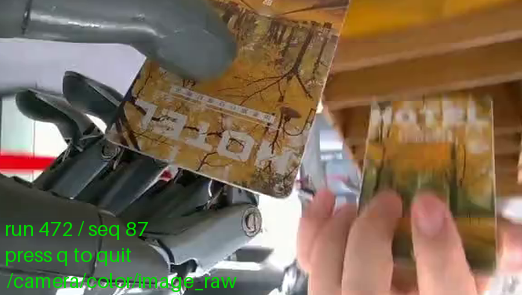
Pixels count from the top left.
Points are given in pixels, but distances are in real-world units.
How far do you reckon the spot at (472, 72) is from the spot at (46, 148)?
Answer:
Approximately 336.5 cm.
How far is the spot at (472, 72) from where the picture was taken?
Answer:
Approximately 20.1 cm.
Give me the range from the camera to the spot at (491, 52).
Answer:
Approximately 19.9 cm.
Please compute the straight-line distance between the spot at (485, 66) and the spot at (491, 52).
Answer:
Approximately 0.7 cm.
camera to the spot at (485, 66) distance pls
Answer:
Approximately 20.0 cm.
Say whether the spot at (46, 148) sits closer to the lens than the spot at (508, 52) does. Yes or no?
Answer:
No.
